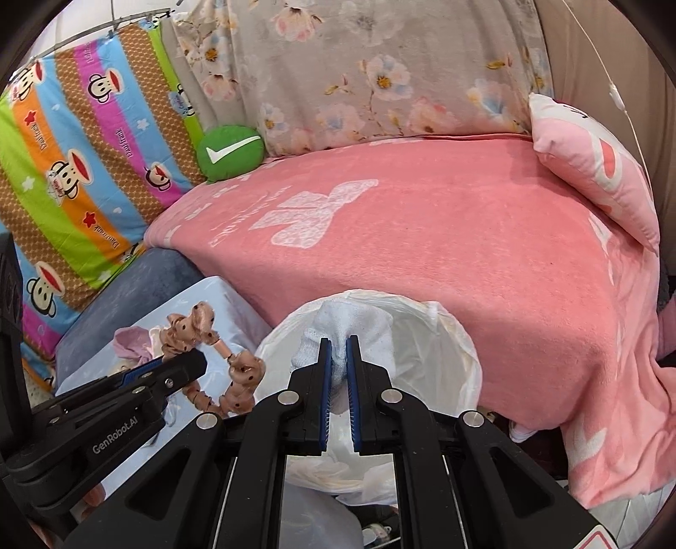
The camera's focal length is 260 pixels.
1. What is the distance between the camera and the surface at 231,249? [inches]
Approximately 20.2 in.
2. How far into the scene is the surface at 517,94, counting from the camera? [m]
Somewhere near 0.466 m.
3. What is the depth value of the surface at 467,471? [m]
It's roughly 0.051 m from the lens.
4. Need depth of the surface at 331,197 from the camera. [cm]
Looks like 55.6 cm.
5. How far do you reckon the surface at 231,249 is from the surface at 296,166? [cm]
Close to 50.1 cm.
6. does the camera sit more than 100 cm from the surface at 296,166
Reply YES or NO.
NO
